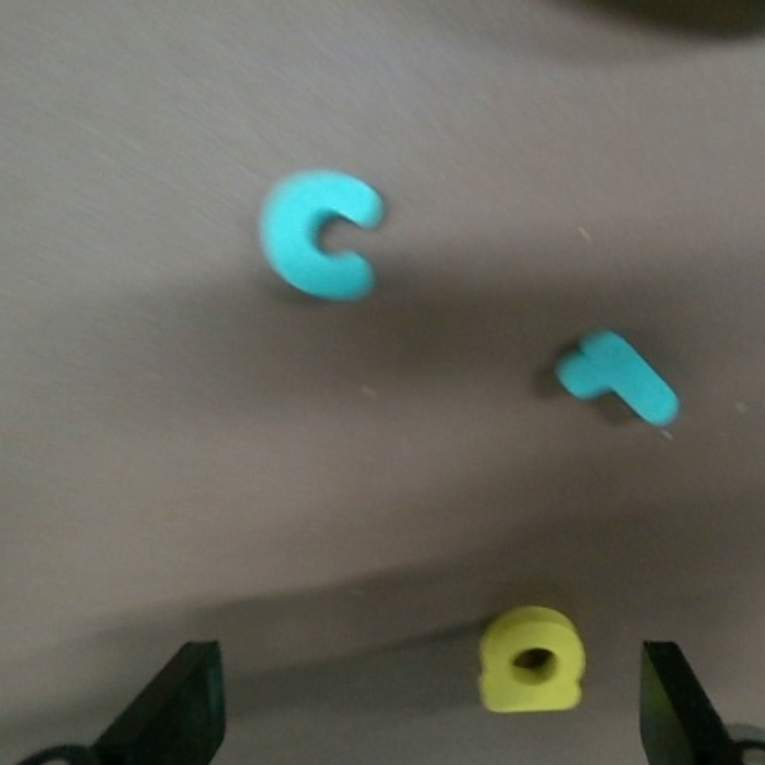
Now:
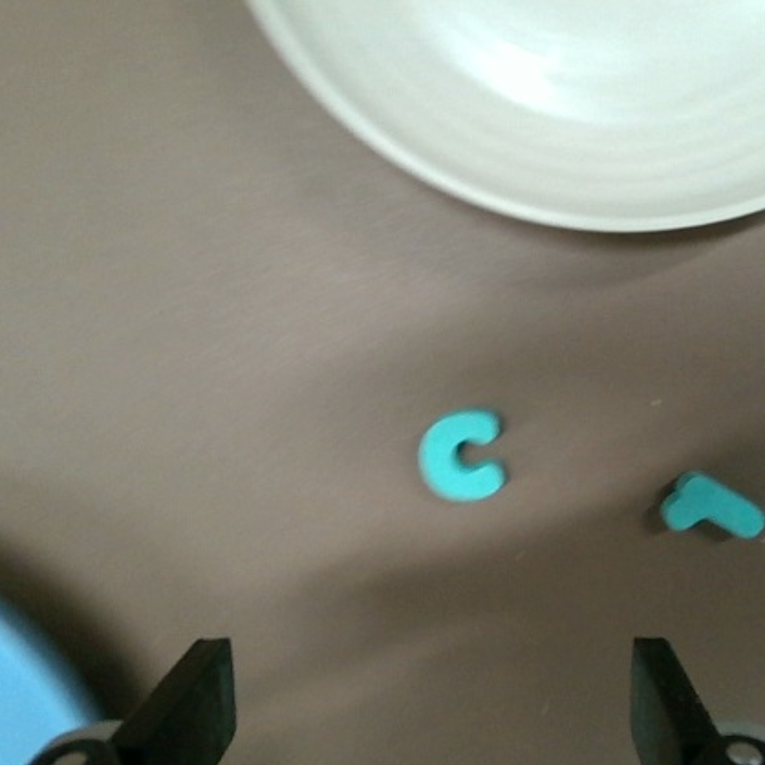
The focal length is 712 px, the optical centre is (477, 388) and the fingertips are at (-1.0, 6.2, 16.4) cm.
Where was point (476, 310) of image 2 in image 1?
[384, 39]
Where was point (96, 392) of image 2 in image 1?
out of view
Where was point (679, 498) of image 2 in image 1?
[583, 357]
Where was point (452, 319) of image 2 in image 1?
[348, 41]
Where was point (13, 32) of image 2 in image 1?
out of view
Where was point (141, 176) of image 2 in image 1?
out of view
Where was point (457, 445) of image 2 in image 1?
[319, 217]
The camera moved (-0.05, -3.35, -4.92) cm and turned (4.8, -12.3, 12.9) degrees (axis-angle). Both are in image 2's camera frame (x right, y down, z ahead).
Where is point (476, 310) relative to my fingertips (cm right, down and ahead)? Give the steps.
Match in image 1: (384, 39)
Lens distortion: small
With the camera's turn undone = (384, 39) rotated by (-4.8, 12.3, -12.9) degrees = (472, 126)
Parallax in y = 126 - 310 = -184 px
Pixels from centre = 126 - 388 = -262 px
Depth = (focal length * move down - pixels from centre * move ahead) / parallax = (712 * (-3.35) - (-262) * (-4.92)) / (-184) = (-2385.2 - 1289.04) / (-184) = -3674.24 / (-184) = 20.0 cm
Right of the camera = (x - centre x) * depth / focal length = (476 - 477) * 20.0 / 712 = 0.0 cm
Down from the camera = (y - centre y) * depth / focal length = (310 - 388) * 20.0 / 712 = -2.2 cm
From the fingertips = (right, down, depth) - fingertips = (0.0, -2.2, 20.0) - (-1.0, 6.2, 16.4) = (1.0, -8.4, 3.6) cm
If I closed now, would that point be between the fingertips? no
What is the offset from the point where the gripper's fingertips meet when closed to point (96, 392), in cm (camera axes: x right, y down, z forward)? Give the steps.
Match in image 1: out of view, so can't triangulate
Estimated depth ~ 20.4 cm
Right of the camera = (x - centre x) * depth / focal length = (96 - 477) * 20.4 / 712 = -10.9 cm
Down from the camera = (y - centre y) * depth / focal length = (392 - 388) * 20.4 / 712 = 0.1 cm
From the fingertips = (right, down, depth) - fingertips = (-10.9, 0.1, 20.4) - (-1.0, 6.2, 16.4) = (-9.9, -6.1, 4.0) cm
If I closed now, would that point be between the fingertips? no
